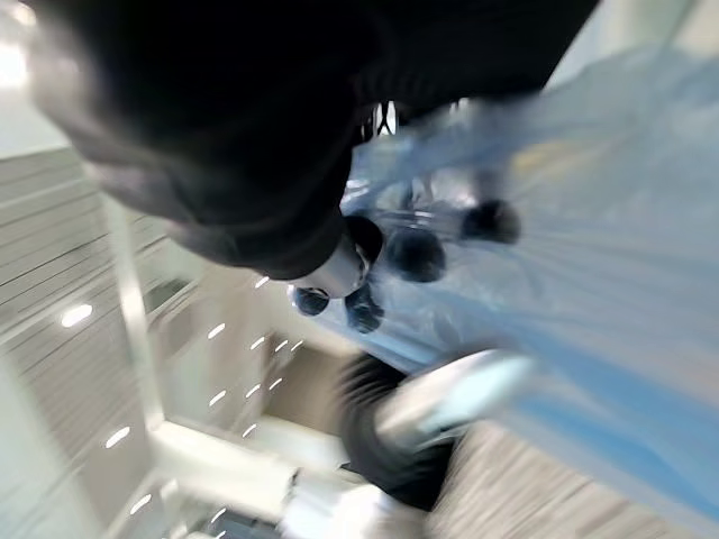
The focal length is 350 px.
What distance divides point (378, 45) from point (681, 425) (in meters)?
0.166

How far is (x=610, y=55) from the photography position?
110mm

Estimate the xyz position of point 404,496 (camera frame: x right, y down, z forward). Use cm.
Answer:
(2.6, 8.6, 14.4)

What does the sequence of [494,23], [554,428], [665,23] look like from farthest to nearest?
[554,428] > [665,23] > [494,23]

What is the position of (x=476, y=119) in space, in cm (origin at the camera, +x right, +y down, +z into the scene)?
(4.7, -5.7, 12.3)

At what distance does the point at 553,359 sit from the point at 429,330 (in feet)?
0.138

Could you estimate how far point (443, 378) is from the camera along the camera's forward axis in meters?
0.130

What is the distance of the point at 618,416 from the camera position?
0.124 m

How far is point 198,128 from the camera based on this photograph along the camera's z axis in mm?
42

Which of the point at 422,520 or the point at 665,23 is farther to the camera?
the point at 422,520

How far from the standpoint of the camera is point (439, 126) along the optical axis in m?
0.127

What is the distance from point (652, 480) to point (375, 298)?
0.127 meters

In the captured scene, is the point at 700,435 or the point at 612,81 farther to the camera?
the point at 700,435

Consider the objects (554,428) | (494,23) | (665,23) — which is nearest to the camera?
(494,23)

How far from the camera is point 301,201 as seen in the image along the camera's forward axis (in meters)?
0.056

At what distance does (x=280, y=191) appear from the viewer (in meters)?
0.051

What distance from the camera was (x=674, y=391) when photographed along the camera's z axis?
0.420ft

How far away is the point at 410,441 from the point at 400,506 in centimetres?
3.4

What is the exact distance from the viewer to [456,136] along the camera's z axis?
127 millimetres

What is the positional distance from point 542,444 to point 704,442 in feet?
0.270

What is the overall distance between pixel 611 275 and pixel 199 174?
5.41 inches

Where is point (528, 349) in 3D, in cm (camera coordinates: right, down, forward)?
(6.6, 2.3, 12.5)
